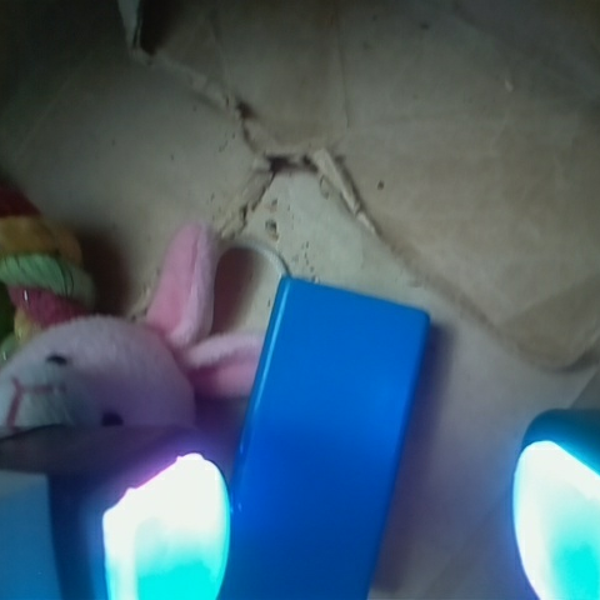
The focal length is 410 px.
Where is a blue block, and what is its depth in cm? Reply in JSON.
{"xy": [320, 446], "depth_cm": 7.6}
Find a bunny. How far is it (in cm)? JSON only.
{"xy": [93, 369], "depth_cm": 7.4}
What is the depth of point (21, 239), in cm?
8.0
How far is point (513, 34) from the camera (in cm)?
9.5
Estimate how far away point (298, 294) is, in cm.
7.7
